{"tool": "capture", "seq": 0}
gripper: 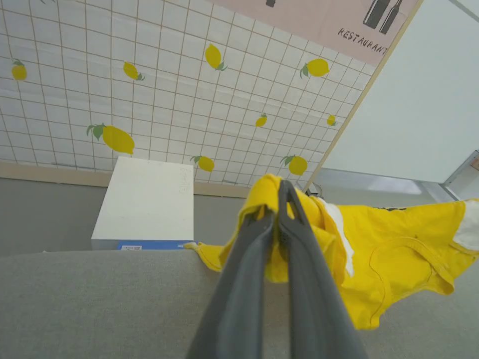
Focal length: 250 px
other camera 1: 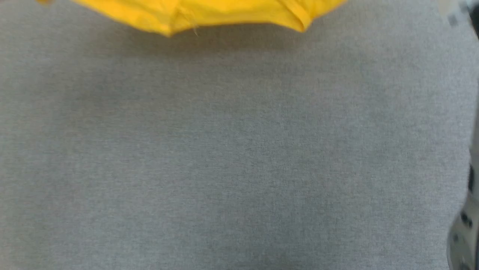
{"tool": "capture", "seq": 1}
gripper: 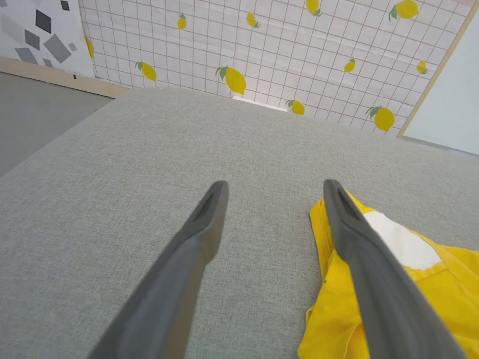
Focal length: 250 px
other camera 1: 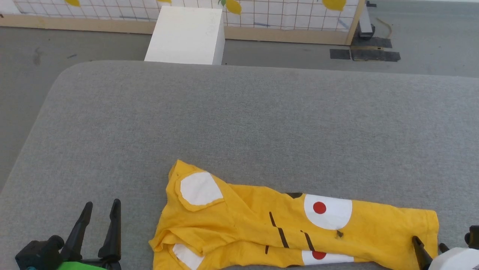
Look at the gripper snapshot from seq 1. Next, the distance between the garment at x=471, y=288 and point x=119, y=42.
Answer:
44.4 inches
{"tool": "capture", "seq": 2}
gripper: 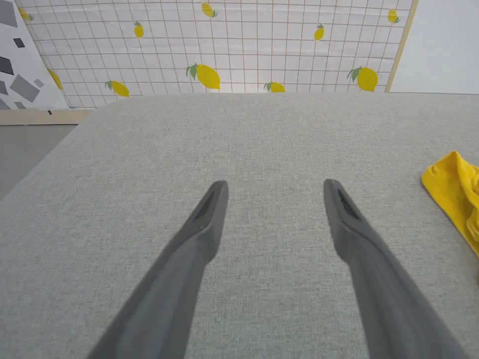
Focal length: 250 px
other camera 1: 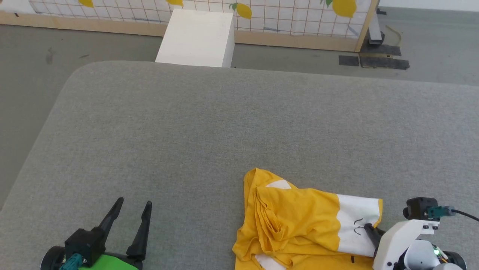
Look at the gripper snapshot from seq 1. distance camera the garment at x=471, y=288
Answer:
7.1 inches
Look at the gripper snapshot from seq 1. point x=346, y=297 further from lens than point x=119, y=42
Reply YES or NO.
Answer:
NO
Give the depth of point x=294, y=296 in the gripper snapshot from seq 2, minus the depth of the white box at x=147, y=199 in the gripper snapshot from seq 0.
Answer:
-20.2 inches
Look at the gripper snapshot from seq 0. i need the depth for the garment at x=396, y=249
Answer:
10.0 inches
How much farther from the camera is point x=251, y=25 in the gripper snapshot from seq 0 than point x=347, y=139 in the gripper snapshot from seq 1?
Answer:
6.6 inches
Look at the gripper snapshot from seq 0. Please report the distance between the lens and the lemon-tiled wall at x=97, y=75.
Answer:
23.2 inches
